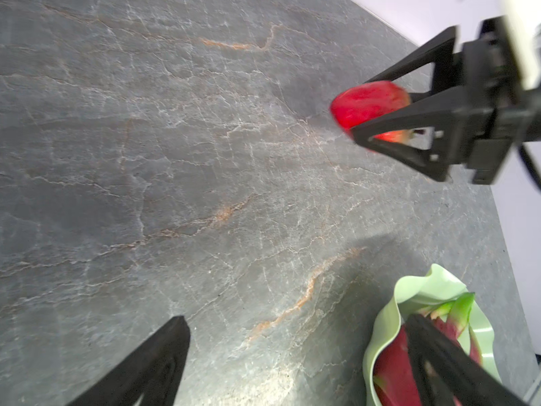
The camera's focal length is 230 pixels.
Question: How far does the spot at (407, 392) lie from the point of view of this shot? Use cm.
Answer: 18.7 cm.

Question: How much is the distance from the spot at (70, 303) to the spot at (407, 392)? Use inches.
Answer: 10.3 in.

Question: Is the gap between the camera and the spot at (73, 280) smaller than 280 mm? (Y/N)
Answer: Y.

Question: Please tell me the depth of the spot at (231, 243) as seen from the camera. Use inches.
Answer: 8.2 in.

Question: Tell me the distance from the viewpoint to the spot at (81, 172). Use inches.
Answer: 6.8 in.

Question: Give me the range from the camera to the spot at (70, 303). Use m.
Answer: 0.157 m.

